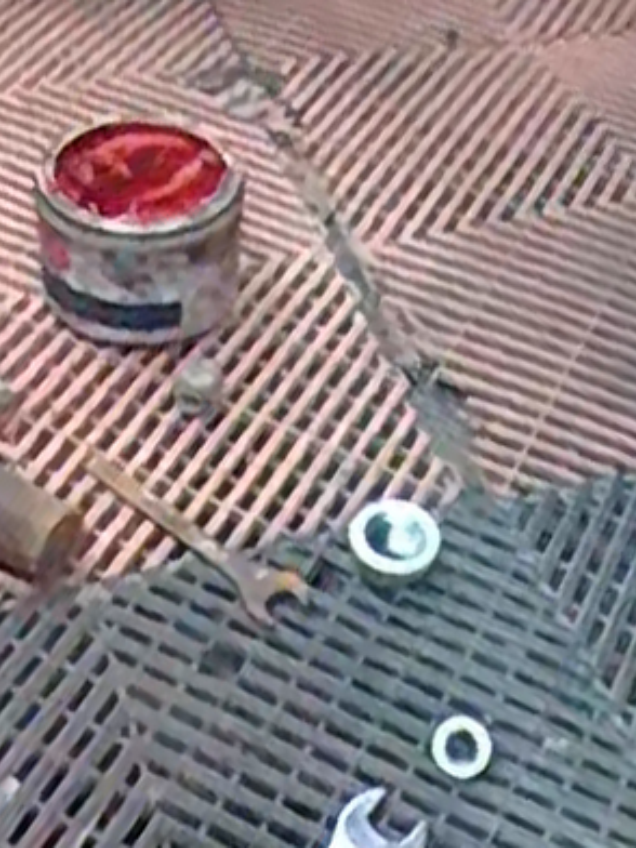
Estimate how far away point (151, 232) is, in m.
0.70
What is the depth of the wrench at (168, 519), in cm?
65.0
